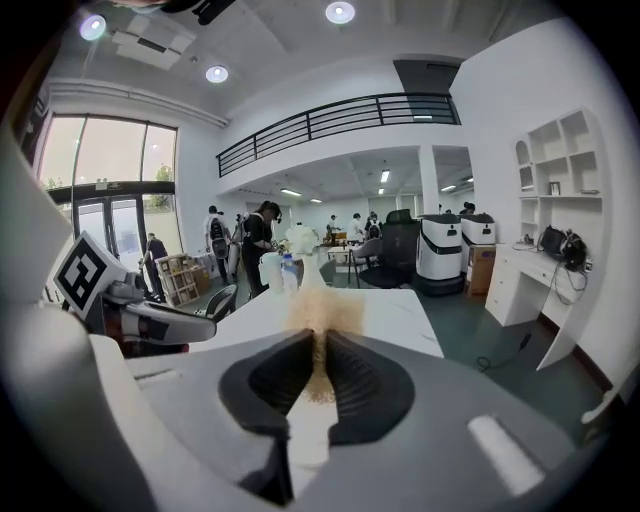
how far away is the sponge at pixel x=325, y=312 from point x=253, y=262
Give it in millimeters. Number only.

1785

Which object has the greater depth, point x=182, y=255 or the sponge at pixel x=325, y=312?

point x=182, y=255

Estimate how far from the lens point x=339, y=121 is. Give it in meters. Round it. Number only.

2.55

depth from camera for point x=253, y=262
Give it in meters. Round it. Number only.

1.70

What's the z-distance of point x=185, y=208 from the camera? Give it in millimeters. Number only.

2891

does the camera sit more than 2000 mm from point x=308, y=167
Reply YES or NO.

YES

